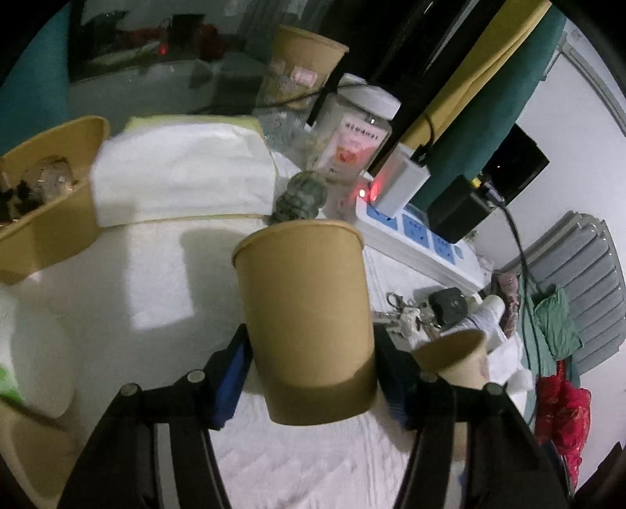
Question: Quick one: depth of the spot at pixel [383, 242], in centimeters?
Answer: 22.7 centimeters or so.

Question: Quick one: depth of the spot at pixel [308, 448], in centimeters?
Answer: 11.9 centimeters or so.

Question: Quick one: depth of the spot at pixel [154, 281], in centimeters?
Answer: 13.7 centimeters or so.

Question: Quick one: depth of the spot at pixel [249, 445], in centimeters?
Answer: 10.9 centimeters or so.

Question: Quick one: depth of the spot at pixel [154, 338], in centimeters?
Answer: 12.0 centimeters or so.

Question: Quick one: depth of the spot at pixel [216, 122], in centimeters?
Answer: 15.1 centimeters or so.

